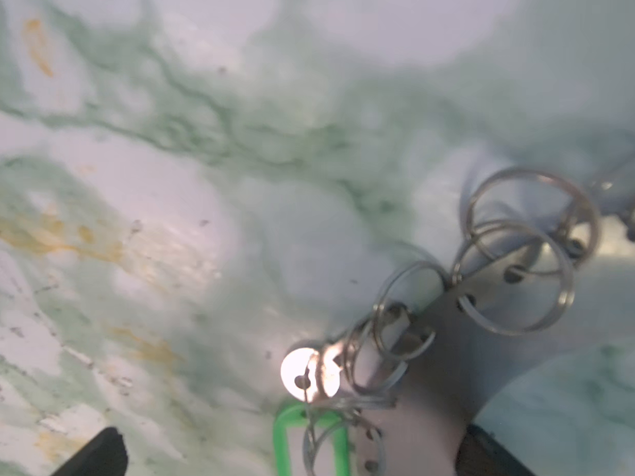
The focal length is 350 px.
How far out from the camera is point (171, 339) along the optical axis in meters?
0.102

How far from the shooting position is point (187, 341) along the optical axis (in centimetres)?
10.2

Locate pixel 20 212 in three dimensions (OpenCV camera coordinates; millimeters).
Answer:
(-88, -7, 96)

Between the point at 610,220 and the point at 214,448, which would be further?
the point at 214,448

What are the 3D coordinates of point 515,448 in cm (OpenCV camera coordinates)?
(5.3, 5.4, 9.8)

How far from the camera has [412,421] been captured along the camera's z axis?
9.6 centimetres

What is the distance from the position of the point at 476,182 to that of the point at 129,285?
0.312 ft

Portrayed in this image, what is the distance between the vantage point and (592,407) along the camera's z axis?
0.299ft

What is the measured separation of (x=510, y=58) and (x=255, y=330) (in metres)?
0.083

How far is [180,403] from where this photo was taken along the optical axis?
0.110 meters

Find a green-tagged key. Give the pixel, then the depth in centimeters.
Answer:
(312, 466), 10.7 centimeters

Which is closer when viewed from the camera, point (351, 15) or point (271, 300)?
point (351, 15)

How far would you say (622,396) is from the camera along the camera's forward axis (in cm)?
8.9

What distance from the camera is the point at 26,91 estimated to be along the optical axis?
0.085 meters

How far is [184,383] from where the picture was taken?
0.107m

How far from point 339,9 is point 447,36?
2.2 centimetres

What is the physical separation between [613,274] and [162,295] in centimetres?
11.0
